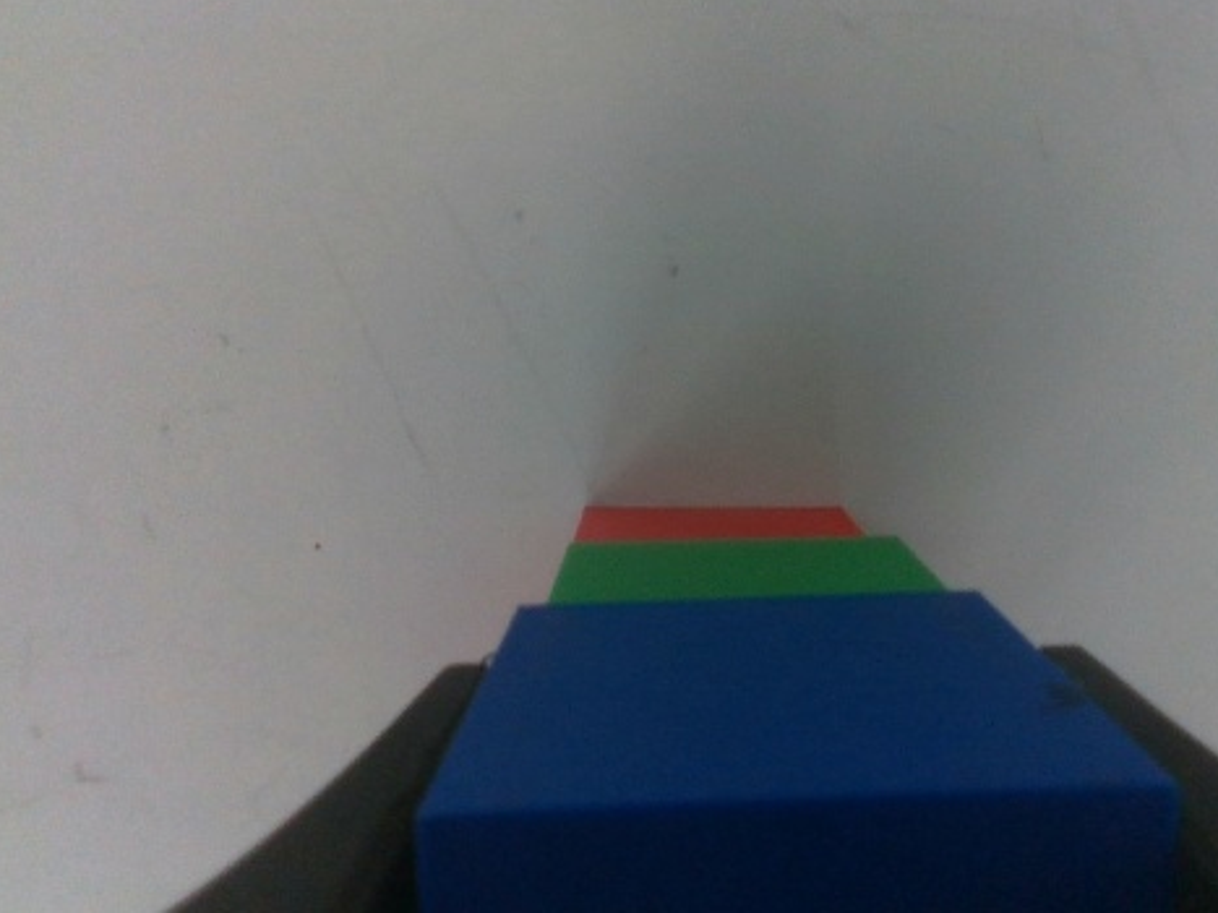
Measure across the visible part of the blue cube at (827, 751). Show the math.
Real span ≈ 5.5 cm
Edges: (450, 750), (1141, 753)
Apparent span = √((1141 − 450)² + (753 − 750)²) = 691 px
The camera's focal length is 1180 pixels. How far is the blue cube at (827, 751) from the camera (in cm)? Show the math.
Depth = focal length × real span ÷ apparent span = 1180 × 5.5 ÷ 691 = 9.4 cm
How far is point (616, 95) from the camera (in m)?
0.217
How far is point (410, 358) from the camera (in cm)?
22.1
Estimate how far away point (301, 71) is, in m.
0.213
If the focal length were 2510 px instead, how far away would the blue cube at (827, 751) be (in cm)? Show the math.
Depth = focal length × real span ÷ apparent span = 2510 × 5.5 ÷ 691 = 20.0 cm
